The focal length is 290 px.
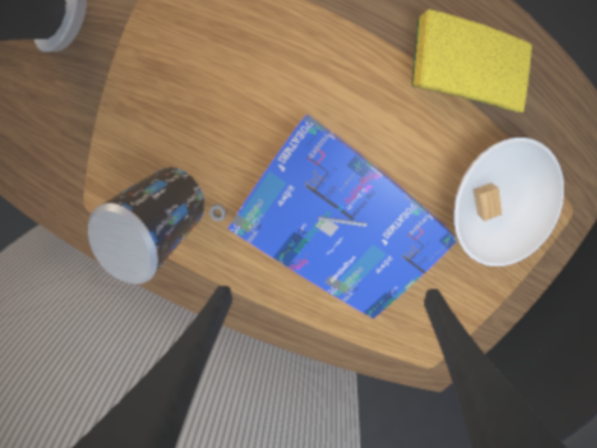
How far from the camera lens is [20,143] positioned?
289 millimetres

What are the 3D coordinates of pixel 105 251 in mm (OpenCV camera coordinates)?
(-162, 21, 207)

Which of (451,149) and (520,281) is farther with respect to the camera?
(520,281)

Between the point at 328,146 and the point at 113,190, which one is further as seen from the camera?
the point at 113,190

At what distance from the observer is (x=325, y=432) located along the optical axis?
1.852 ft

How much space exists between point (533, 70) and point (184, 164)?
14.88 inches

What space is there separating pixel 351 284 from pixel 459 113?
7.99 inches

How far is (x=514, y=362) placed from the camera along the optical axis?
1.484 ft

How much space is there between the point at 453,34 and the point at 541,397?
610 millimetres

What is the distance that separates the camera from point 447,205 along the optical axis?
0.901ft

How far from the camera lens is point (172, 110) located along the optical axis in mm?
261

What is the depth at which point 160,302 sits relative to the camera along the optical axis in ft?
2.288

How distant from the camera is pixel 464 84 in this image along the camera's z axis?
19.6 centimetres

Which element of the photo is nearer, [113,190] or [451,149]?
[451,149]

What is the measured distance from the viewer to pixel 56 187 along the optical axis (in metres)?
0.314

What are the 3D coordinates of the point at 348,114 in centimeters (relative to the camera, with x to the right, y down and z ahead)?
(4.4, -9.9, 24.9)

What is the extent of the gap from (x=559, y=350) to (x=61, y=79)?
903 millimetres
